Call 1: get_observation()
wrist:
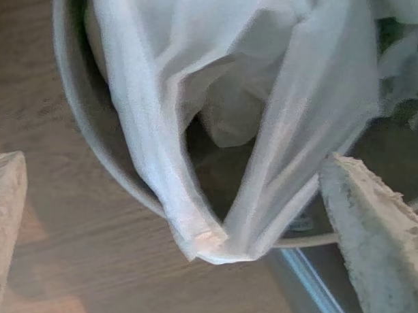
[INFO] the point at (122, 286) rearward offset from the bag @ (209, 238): 406 millimeters
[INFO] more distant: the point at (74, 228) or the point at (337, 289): The point at (74, 228)
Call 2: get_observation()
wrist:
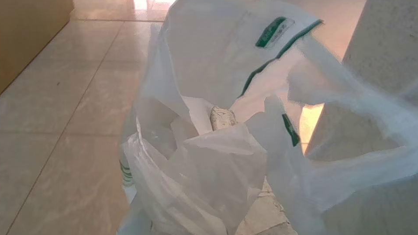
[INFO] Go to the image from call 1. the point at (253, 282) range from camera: 623 millimeters
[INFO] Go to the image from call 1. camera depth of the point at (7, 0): 417 millimeters
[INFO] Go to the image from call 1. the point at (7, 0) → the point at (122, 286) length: 383 millimeters
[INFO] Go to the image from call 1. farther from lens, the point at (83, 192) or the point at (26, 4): The point at (83, 192)
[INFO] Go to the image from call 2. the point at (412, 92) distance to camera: 167 millimeters
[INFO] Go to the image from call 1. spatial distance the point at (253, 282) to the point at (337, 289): 242 millimeters
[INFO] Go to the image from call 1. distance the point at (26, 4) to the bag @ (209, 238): 349 millimeters
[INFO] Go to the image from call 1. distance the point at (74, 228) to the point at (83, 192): 54 millimeters
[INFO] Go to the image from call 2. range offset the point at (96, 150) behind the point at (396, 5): 863 millimeters
